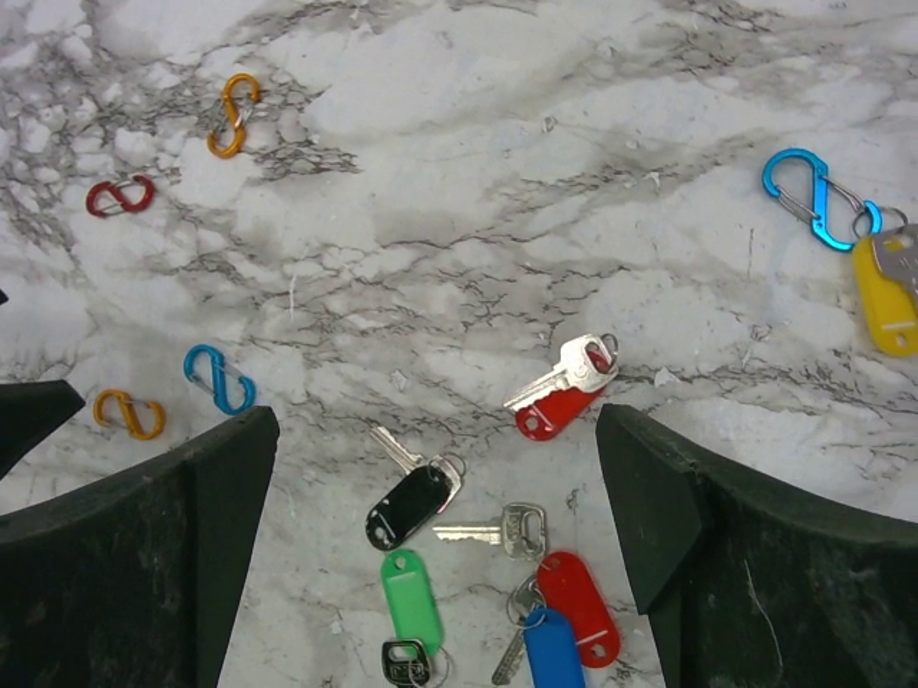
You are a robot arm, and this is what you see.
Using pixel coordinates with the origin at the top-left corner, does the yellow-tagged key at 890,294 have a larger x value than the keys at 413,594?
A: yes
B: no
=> A
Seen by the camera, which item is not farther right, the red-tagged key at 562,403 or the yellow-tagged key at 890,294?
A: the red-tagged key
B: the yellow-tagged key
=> A
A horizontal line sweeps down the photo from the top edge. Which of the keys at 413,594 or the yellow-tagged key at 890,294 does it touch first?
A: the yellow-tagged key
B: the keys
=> A
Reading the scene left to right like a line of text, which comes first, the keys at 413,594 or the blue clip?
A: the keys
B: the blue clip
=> A
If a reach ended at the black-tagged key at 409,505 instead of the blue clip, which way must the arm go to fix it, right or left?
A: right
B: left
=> A
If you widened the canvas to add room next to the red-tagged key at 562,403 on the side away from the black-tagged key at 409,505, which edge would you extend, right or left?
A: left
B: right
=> B
